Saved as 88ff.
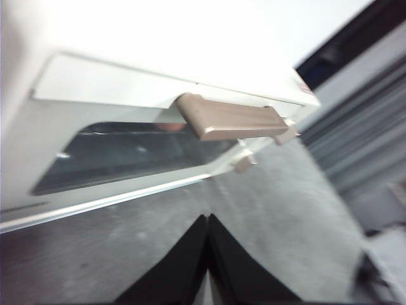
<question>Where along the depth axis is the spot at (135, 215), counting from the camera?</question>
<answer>Around 33cm.</answer>
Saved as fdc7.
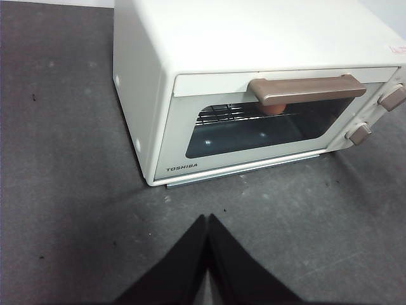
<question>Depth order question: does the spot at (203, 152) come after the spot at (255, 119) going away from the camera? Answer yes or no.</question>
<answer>No.</answer>
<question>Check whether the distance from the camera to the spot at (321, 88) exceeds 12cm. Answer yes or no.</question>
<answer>Yes.</answer>
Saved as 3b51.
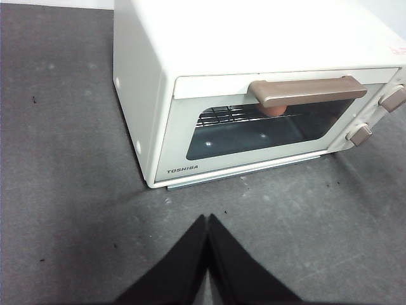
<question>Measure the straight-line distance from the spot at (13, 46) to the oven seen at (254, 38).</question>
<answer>Around 44cm.</answer>
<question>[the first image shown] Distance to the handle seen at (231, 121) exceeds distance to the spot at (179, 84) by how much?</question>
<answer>Around 3cm.</answer>
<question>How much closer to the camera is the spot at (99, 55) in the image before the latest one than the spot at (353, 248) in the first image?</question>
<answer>23cm.</answer>
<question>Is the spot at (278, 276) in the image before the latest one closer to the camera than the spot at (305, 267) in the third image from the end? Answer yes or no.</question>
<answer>Yes.</answer>
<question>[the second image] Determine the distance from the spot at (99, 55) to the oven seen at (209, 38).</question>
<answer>Around 34cm.</answer>
